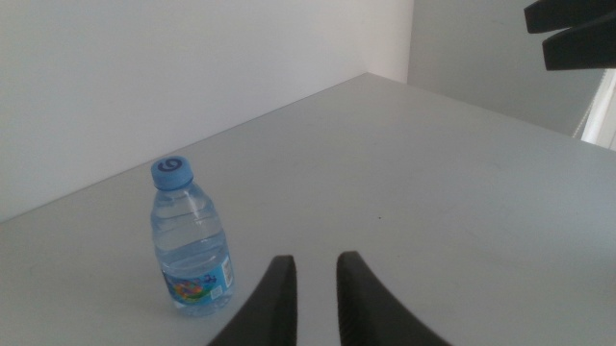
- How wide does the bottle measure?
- 62mm
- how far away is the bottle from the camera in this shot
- 397mm
